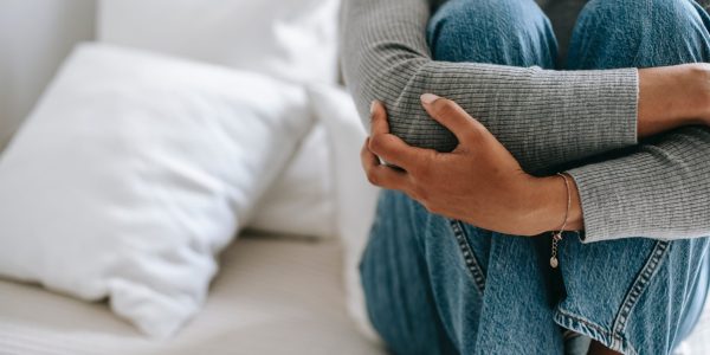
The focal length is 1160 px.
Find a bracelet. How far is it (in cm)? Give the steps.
Location: (563, 225)
Edge pixels: (553, 268), (566, 175)
Size in the image = sqrt((566 - 553)^2 + (268 - 175)^2) = 94 px
Physical size ≈ 7.0 cm
Depth = focal length * physical size / size in the image = 1160 * 7.0 / 94 = 86.4 cm
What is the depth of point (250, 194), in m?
1.178
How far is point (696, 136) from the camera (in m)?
0.837
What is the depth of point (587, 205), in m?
0.828
